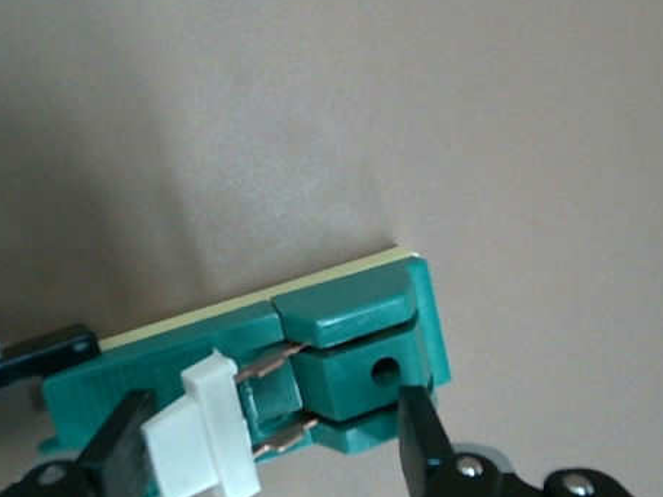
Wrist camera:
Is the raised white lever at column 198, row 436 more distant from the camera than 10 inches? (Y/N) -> N
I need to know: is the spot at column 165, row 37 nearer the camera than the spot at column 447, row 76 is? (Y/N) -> Y
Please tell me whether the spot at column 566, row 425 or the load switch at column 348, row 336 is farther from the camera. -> spot at column 566, row 425
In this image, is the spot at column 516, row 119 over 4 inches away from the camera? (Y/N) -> Y
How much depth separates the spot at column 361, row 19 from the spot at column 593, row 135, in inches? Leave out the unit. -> 1.3
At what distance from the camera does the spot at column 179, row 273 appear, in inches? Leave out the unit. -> 7.3
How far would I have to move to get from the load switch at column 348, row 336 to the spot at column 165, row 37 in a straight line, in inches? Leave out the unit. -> 4.3
